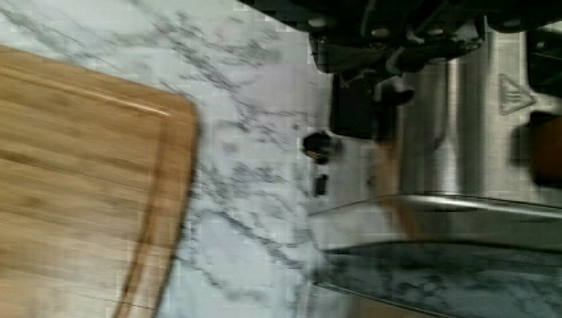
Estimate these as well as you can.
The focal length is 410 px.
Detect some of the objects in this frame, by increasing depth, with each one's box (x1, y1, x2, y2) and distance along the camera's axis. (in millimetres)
silver metal toaster: [310, 32, 562, 250], 203 mm
wooden cutting board: [0, 46, 196, 318], 319 mm

